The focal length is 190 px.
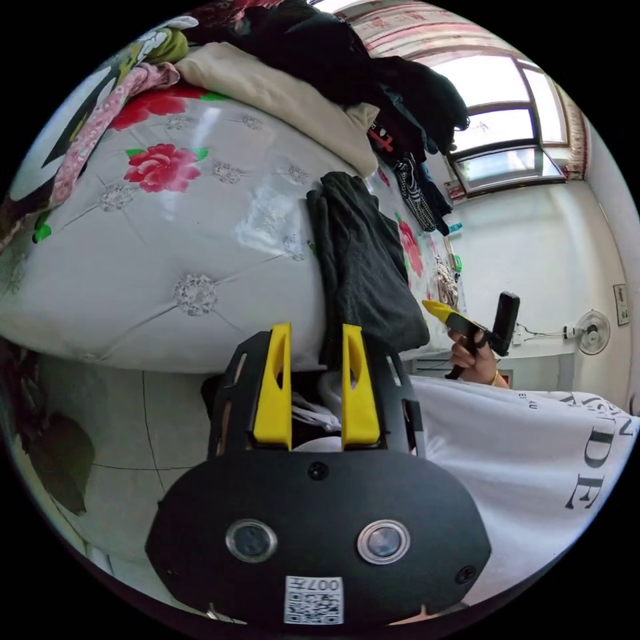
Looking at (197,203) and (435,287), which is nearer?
(197,203)

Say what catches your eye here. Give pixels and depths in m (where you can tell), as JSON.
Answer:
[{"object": "gray long sleeve", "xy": [363, 267], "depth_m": 0.286}, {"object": "cream garment", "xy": [280, 93]}, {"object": "window", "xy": [507, 140]}]

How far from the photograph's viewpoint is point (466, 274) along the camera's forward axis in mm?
1906

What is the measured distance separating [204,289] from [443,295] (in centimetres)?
107.3

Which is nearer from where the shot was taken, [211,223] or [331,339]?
[211,223]

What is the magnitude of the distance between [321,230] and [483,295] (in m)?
2.48

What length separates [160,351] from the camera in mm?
124

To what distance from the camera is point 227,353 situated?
0.17 meters

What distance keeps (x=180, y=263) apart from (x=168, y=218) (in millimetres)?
50

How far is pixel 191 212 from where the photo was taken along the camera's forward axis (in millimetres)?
137

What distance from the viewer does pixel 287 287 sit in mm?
212

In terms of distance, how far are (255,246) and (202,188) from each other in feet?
0.31

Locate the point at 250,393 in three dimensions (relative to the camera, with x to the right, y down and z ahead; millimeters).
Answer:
(-31, 29, 74)

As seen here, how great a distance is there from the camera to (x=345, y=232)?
0.877 ft

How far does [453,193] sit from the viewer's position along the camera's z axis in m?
1.73

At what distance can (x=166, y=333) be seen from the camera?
0.409ft

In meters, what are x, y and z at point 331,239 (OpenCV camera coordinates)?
(0.013, -0.128, 0.263)

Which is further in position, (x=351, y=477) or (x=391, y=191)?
(x=391, y=191)
